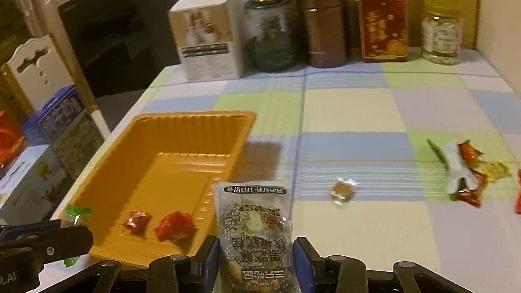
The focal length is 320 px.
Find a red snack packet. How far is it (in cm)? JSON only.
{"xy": [178, 225], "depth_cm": 35.0}
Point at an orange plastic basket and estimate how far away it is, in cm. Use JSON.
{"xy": [164, 166], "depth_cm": 50.1}
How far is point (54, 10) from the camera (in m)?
1.580
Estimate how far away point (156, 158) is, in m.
0.522
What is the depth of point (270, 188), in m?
0.159
